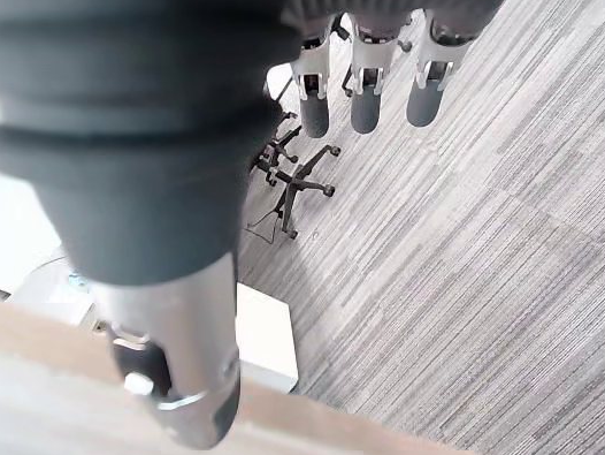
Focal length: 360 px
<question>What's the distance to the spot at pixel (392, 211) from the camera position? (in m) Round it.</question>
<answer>I'd say 1.7 m.</answer>
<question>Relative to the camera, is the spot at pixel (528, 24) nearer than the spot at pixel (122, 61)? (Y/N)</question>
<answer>N.</answer>
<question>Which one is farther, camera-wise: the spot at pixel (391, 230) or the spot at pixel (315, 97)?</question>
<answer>The spot at pixel (391, 230) sits farther back.</answer>
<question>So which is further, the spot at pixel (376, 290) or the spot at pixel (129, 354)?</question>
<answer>The spot at pixel (376, 290) is deeper.</answer>
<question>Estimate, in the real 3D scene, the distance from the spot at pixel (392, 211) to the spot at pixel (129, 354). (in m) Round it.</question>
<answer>Looks like 1.6 m.</answer>
